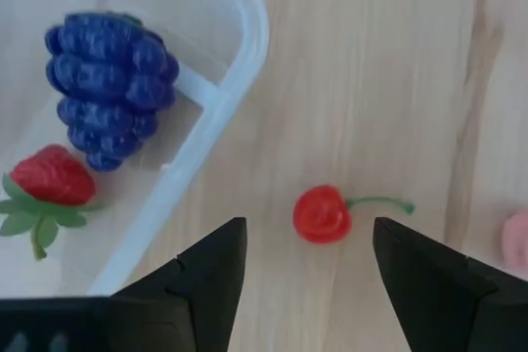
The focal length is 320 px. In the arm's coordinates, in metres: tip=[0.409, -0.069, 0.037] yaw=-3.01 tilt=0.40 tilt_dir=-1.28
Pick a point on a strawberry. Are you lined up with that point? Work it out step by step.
Strawberry: at (52, 178)
Where the gripper would land: (312, 226)
Error right in the picture: about -0.113 m
Error up in the picture: about 0.021 m
Picture right, in the arm's axes = (cos(yaw), sin(yaw)) = (cos(-3.01), sin(-3.01)) = (-0.991, -0.131)
Picture up, in the arm's axes = (-sin(yaw), cos(yaw)) = (0.131, -0.991)
Move = error right * picture right + error up * picture up = -0.113 * (-0.991, -0.131) + 0.021 * (0.131, -0.991) = (0.115, -0.006) m
New position = tip + move = (0.409, -0.069) + (0.115, -0.006) = (0.524, -0.075) m
Distance to move = sqrt(0.115^2 + (-0.006)^2) = 0.115 m
Lined up (within 0.02 m)? 0.115 >= 0.02, so no
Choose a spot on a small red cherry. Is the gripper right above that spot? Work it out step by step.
Small red cherry: at (321, 215)
Where the gripper would land: (312, 226)
Error right in the picture: about 0.004 m
Error up in the picture: about 0.005 m
Picture right, in the arm's axes = (cos(yaw), sin(yaw)) = (cos(-3.01), sin(-3.01)) = (-0.991, -0.131)
Picture up, in the arm's axes = (-sin(yaw), cos(yaw)) = (0.131, -0.991)
Move = error right * picture right + error up * picture up = 0.004 * (-0.991, -0.131) + 0.005 * (0.131, -0.991) = (-0.003, -0.005) m
New position = tip + move = (0.409, -0.069) + (-0.003, -0.005) = (0.406, -0.074) m
Distance to move = sqrt((-0.003)^2 + (-0.005)^2) = 0.006 m
Lined up (within 0.02 m)? 0.006 < 0.02, so yes
